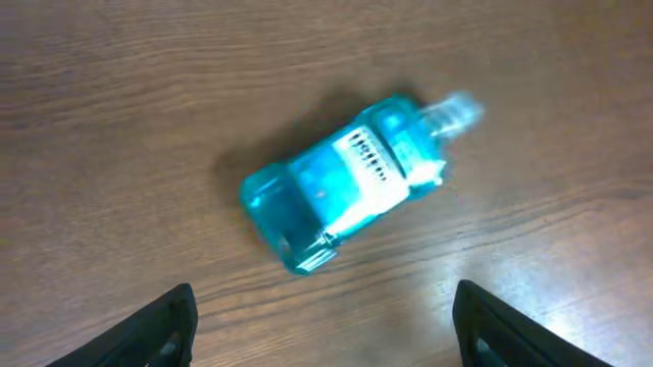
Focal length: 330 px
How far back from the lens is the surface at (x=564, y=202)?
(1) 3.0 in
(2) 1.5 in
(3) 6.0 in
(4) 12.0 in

4

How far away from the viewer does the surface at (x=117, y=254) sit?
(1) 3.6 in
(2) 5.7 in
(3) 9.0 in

3

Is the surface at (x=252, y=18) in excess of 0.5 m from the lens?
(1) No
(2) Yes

1

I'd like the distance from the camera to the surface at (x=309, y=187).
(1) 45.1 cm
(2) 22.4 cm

2

